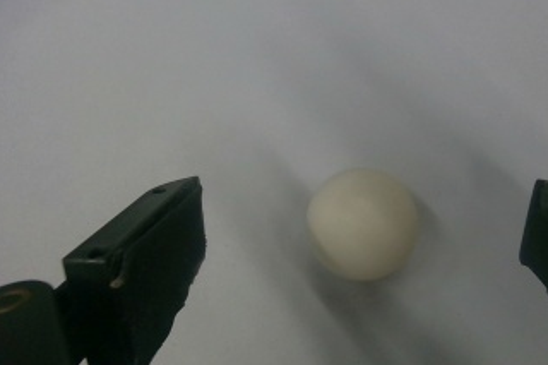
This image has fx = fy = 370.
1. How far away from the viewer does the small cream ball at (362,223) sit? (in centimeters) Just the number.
12.3
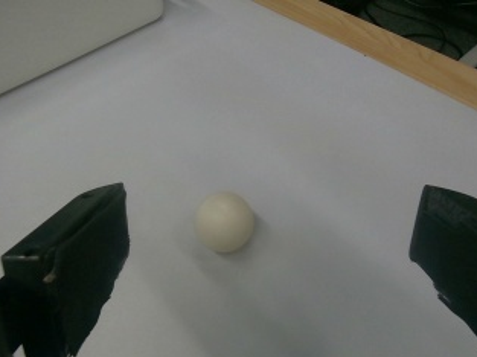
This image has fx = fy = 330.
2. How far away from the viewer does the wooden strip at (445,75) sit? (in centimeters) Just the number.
37.0
